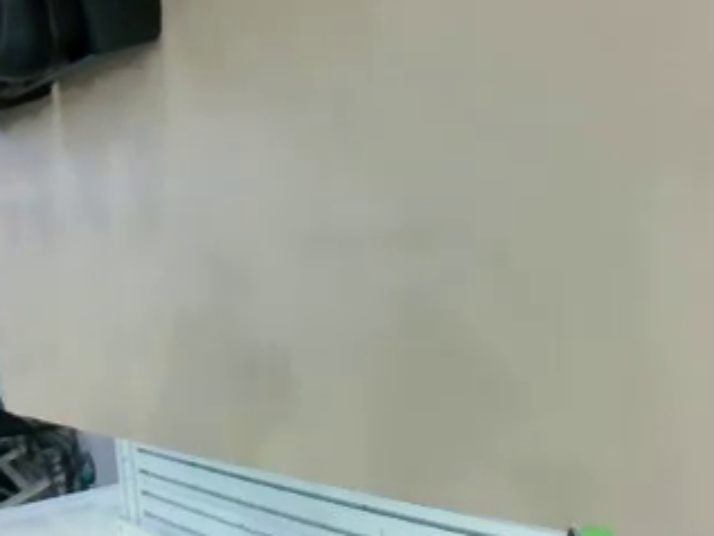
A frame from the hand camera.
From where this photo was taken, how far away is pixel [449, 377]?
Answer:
47.9 centimetres
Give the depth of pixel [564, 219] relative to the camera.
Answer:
41.7 centimetres
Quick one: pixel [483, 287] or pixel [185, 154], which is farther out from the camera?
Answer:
pixel [185, 154]
